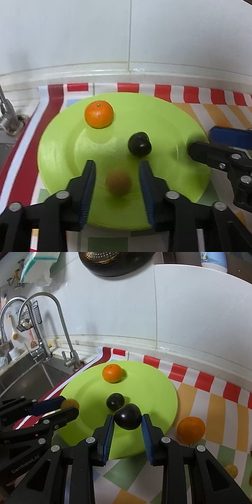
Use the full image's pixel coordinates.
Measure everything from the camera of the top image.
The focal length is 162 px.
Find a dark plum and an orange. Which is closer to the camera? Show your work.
Dark plum: pixel (139, 144), depth: about 18.1 cm
Orange: pixel (99, 114), depth: about 21.6 cm
Depths: 18.1 < 21.6
Closer to the camera: dark plum
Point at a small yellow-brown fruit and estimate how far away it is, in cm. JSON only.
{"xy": [118, 181], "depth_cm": 16.3}
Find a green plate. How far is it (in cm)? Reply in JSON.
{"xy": [61, 150], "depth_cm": 18.8}
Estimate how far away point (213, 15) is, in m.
0.22
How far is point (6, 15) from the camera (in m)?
0.20
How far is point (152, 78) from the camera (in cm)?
29.9
